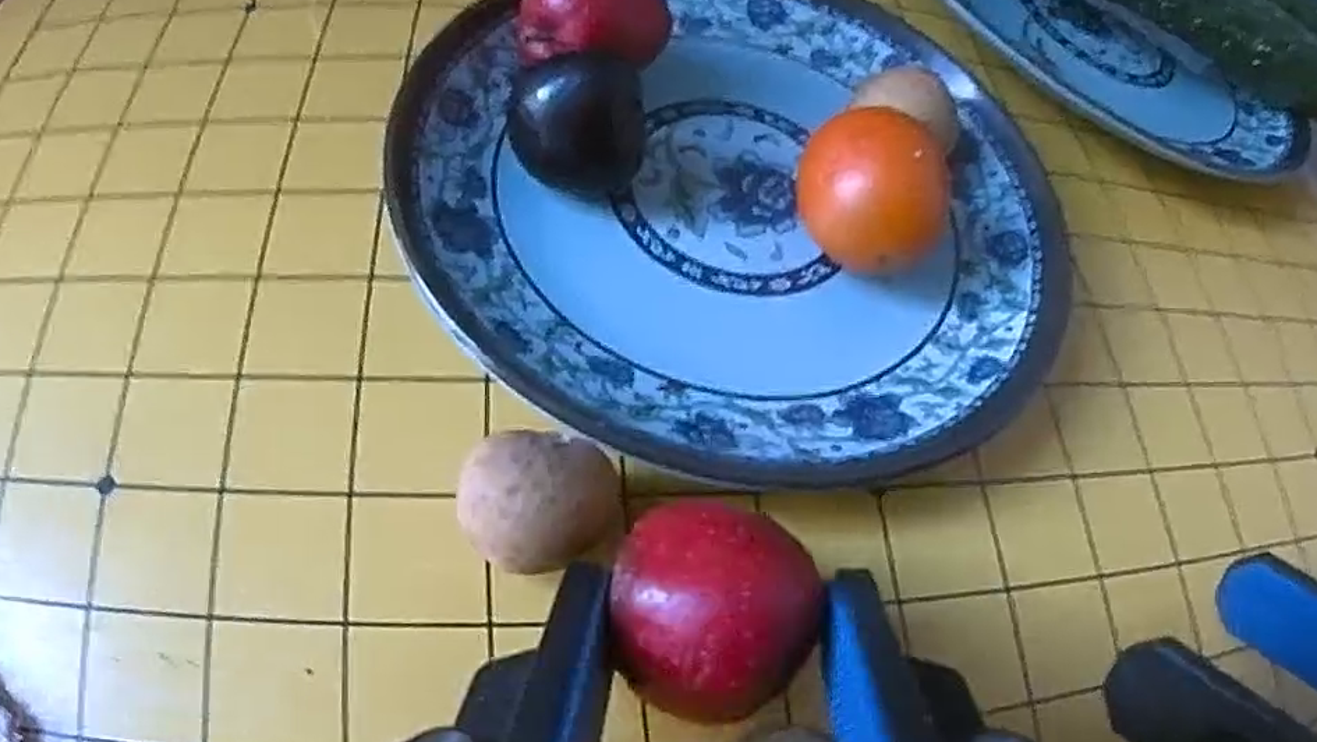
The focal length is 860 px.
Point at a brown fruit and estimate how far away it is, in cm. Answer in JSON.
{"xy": [538, 501], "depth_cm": 11.9}
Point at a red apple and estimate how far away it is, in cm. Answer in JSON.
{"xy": [712, 606], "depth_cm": 10.6}
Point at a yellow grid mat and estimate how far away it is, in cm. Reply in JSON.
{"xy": [190, 285], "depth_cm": 14.6}
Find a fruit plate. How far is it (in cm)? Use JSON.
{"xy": [468, 271], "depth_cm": 15.1}
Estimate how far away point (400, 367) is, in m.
0.148
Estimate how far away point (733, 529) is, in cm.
11.3
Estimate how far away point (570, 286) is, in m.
0.160
